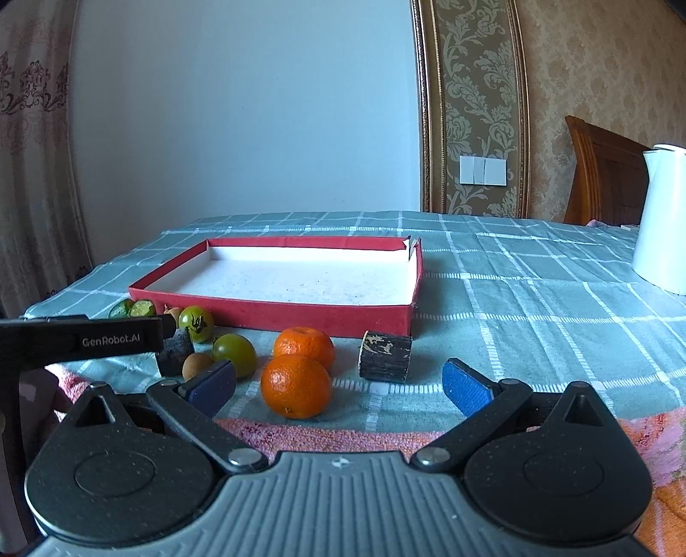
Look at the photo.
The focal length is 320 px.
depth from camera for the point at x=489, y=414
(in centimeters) 7.0 centimeters
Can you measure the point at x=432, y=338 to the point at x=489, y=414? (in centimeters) 20.4 centimeters
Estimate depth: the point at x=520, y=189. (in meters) 0.932 meters
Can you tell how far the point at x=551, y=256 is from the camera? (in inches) 17.7 inches
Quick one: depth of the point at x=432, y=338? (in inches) 10.6 inches
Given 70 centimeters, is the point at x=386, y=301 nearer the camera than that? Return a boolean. true
